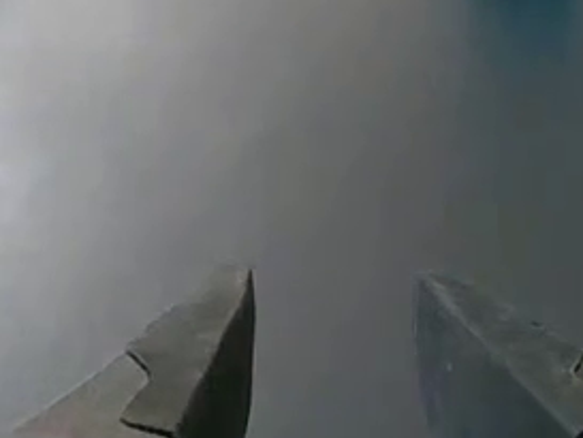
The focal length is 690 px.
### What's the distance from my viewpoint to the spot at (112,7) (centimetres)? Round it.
46 centimetres

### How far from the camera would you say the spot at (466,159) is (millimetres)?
301 millimetres

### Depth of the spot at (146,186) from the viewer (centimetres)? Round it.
36 centimetres

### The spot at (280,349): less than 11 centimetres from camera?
No

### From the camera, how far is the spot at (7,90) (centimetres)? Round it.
45 centimetres

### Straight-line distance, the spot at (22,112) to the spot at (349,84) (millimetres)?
213 millimetres

